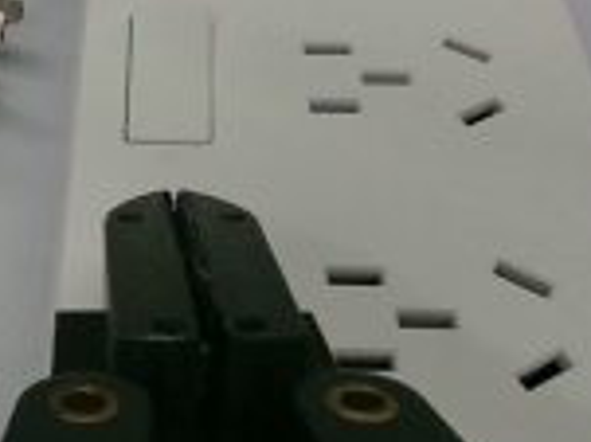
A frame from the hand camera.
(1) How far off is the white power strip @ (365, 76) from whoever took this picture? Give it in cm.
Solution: The camera is 14.6 cm from the white power strip @ (365, 76).
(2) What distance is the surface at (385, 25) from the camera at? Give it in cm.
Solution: The surface at (385, 25) sits about 15.3 cm away.
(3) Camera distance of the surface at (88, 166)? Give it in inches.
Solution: About 5.0 in from the camera.
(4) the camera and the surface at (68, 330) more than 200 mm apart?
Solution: no
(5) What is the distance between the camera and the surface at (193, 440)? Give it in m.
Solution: 0.077 m, roughly.
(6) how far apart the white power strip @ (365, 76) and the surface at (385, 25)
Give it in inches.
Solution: approx 0.5 in
